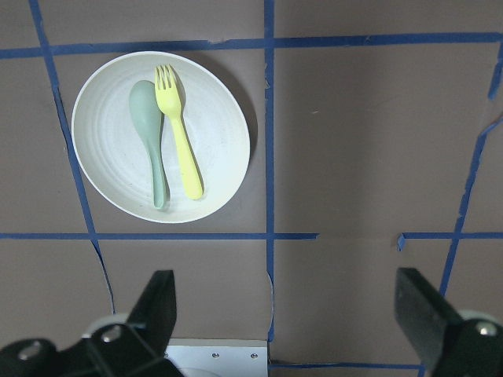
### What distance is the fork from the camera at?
390 mm

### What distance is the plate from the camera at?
439 mm

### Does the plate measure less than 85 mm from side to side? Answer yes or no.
no

